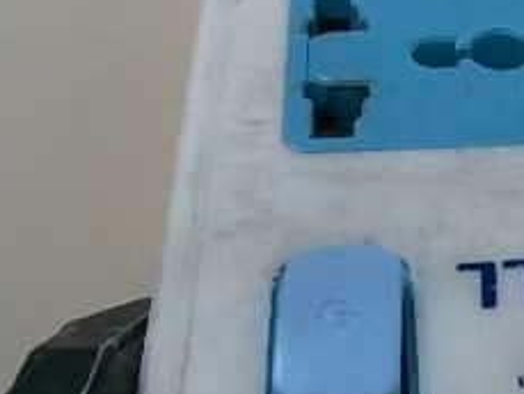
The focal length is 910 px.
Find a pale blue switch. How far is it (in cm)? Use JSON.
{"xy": [339, 353], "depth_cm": 7.2}
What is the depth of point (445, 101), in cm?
9.6
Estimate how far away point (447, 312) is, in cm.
7.7
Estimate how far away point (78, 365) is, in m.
0.073
